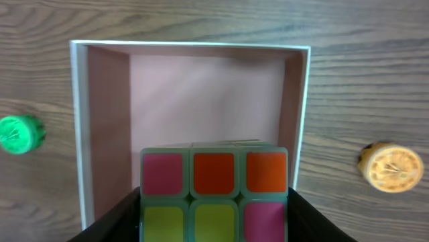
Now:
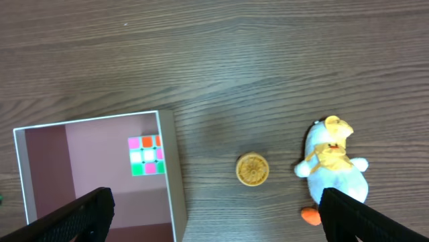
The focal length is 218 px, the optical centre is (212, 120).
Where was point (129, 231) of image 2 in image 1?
hidden
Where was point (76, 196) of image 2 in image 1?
[131, 151]
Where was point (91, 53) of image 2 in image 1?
out of view
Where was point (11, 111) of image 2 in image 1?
[64, 23]
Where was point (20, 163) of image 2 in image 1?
[77, 92]
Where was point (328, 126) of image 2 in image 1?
out of view
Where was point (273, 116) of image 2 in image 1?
out of view
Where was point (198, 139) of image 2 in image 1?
[314, 109]
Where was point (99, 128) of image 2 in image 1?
[176, 67]
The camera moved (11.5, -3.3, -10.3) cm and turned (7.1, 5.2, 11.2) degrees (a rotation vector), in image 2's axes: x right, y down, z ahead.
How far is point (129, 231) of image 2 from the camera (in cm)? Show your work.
Same point in image 1: hidden, so can't triangulate
Depth ≈ 36.2 cm
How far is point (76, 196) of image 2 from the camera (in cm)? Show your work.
Same point in image 1: (131, 151)
Lens distortion: small
With the camera's turn undone = (131, 151) rotated by (-7.1, -5.2, -11.2) degrees = (116, 199)
Disparity in x = 116 - 76 = 40 px
Pixels from centre = 116 - 212 = -96 px
Depth = (focal length × move right - pixels from centre × move ahead) / disparity = (218 × 11.5 - (-96) × (-10.3)) / 40 = (2507 - 988.8) / 40 = 1518.2 / 40 = 38.0 cm
